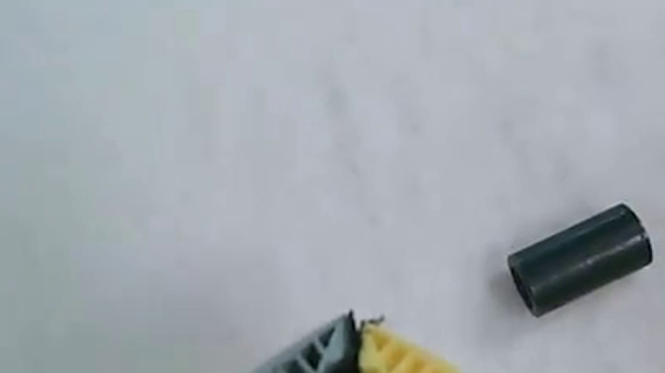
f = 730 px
Estimate the camera's range to the loose sleeve at 581,261. [cm] Answer in JSON.
=> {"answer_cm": 19.2}
need width of the loose sleeve at 581,261
[cm] Answer in JSON.
=> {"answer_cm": 1.8}
Check the length of the loose sleeve at 581,261. [cm] Answer in JSON.
=> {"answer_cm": 3.7}
